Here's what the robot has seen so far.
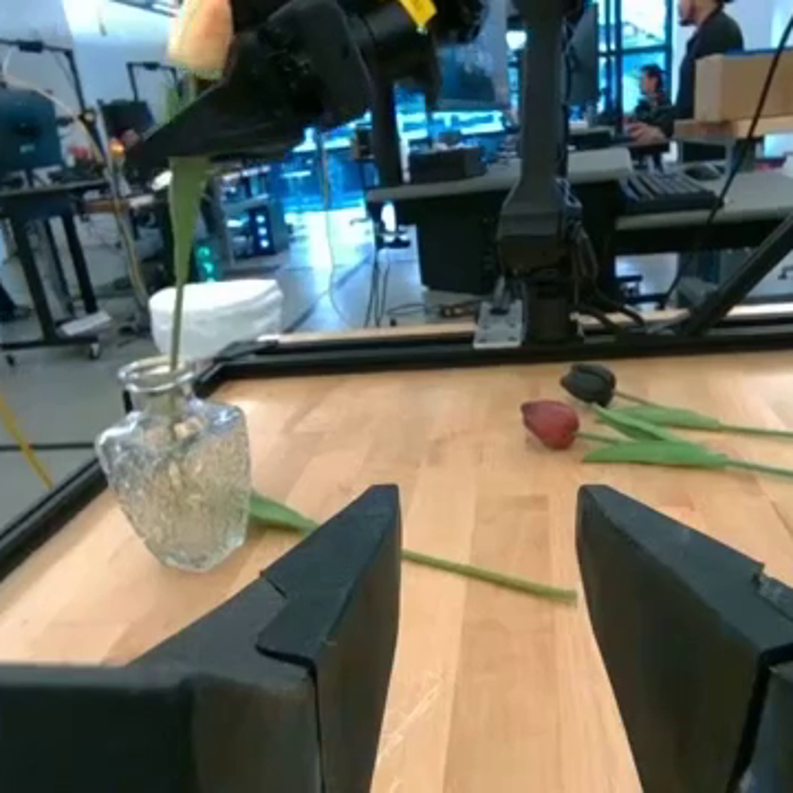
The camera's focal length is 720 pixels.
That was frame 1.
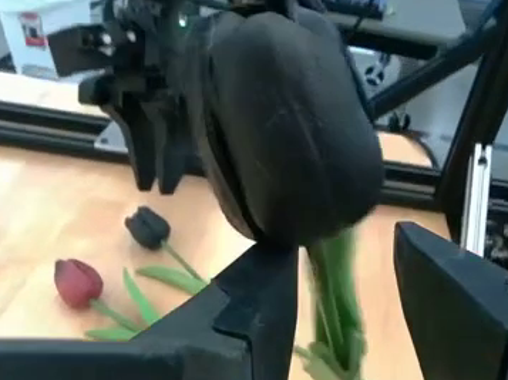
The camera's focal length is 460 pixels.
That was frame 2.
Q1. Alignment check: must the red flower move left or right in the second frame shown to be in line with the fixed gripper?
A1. Right

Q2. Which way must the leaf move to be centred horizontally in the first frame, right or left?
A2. Left

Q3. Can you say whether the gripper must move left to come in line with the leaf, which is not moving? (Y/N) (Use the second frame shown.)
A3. Y

